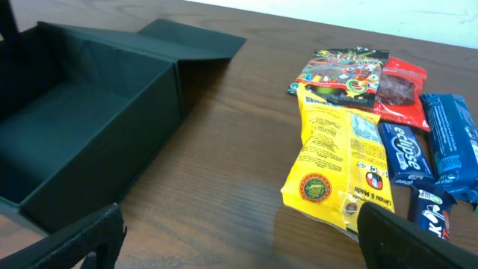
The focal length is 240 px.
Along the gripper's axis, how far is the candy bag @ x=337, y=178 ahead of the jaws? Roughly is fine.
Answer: 4 in
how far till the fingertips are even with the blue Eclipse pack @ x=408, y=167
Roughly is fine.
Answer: 6 in
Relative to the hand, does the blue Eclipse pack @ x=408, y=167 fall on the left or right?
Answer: Right
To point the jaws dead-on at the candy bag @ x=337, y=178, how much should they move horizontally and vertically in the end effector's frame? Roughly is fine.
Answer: Right by 4 in, down by 2 in
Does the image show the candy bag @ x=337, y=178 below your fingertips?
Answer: No
